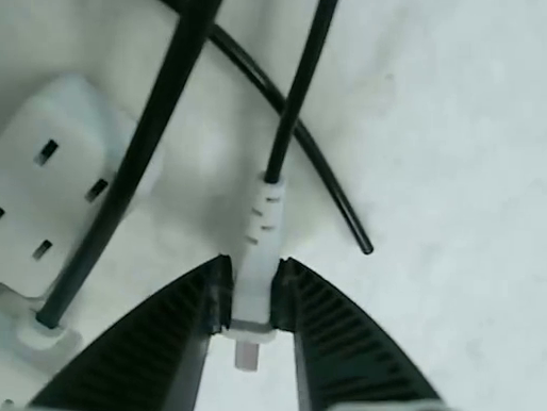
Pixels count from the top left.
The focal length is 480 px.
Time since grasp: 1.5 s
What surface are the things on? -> a plain white surface
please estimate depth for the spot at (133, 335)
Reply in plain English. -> 0.100 meters, roughly.
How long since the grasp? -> It has been 1.5 s since the grasp.
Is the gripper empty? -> no, it's holding a connector
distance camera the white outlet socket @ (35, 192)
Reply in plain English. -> Around 0.105 meters.
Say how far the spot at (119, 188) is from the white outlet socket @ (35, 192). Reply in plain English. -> Best guess: 0.023 meters.
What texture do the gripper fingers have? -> ridged, with parallel ribs
